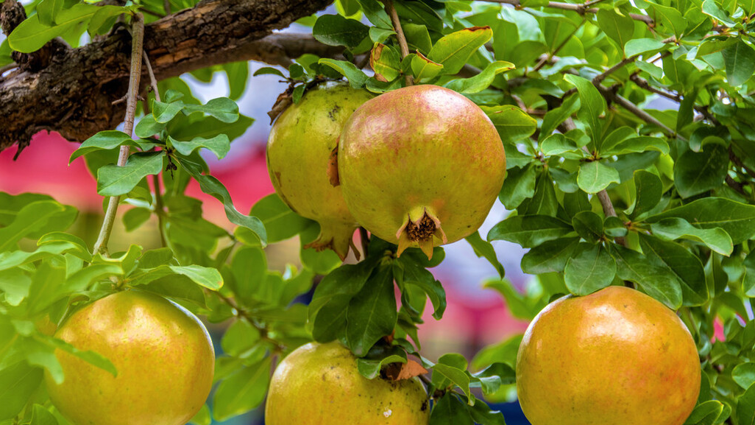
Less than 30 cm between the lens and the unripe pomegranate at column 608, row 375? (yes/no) no
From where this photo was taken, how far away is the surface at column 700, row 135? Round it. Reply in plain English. Close to 61 cm.
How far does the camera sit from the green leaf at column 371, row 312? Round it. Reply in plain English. 61 cm or so.
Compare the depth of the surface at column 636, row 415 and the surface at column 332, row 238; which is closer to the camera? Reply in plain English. Closer: the surface at column 636, row 415
